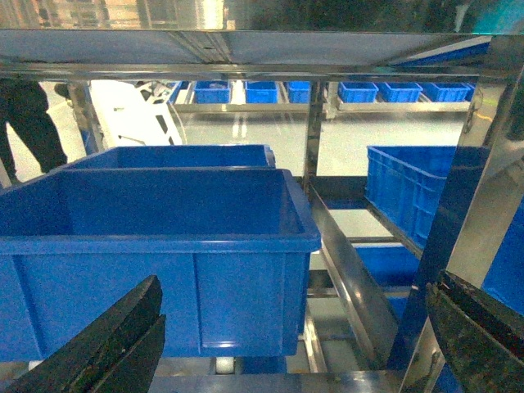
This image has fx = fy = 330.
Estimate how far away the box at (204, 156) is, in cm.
84.4
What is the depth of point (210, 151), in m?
0.930
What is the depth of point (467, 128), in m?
0.240
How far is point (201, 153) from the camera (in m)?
0.936
